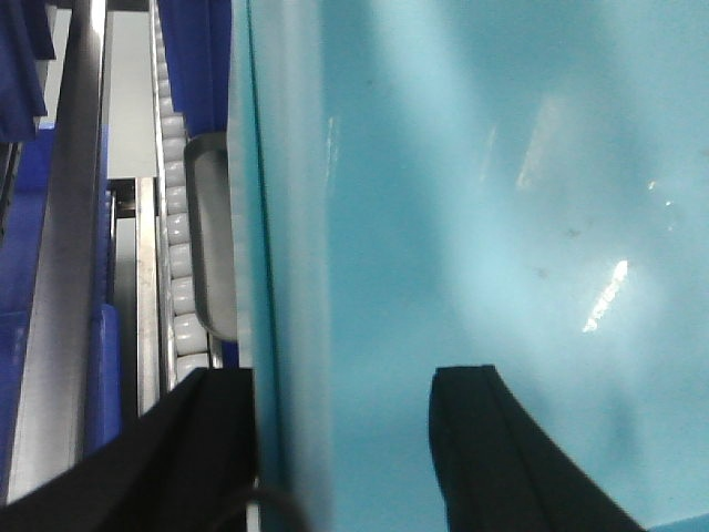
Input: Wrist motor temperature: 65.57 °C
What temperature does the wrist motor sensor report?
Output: The wrist motor sensor reports 65.57 °C.
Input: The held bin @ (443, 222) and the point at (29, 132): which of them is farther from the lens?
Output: point at (29, 132)
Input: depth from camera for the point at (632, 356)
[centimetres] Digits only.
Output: 20.5
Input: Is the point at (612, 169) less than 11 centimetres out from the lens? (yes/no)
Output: No
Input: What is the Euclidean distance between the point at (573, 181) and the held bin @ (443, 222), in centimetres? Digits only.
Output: 5.3
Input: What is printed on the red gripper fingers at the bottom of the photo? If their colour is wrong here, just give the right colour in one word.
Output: Black
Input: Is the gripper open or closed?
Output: The gripper is open, with a gap between its two fingers.
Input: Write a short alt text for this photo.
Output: Gripper at a light blue plastic bin
